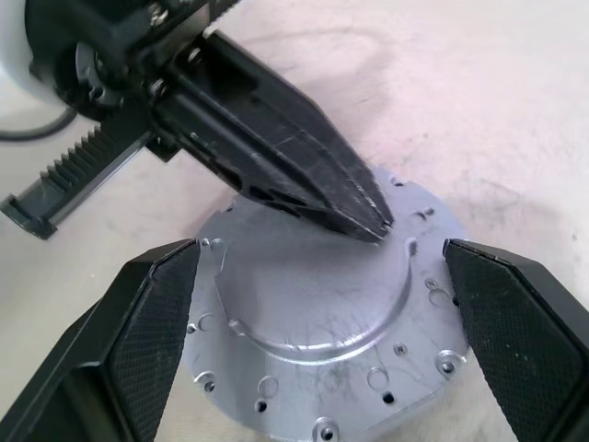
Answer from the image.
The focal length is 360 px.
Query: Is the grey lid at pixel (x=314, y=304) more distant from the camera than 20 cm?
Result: no
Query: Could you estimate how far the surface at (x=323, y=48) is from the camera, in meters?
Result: 0.233
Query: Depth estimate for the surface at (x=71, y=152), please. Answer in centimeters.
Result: 10.4
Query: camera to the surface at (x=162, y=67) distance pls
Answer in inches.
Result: 3.7
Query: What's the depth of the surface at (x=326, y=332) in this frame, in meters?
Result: 0.092
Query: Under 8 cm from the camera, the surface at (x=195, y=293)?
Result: no
